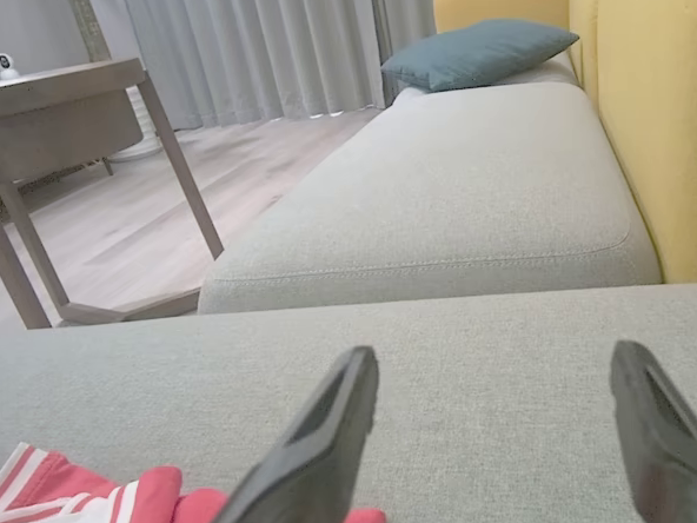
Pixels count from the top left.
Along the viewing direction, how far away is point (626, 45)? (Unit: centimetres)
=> About 87.2 cm
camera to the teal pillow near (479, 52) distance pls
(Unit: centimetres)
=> About 165.8 cm
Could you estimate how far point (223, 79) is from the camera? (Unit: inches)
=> About 164.3 in
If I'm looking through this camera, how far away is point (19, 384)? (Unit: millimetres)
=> About 501 mm
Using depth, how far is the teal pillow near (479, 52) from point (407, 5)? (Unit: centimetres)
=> About 218.7 cm
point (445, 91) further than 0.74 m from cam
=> Yes
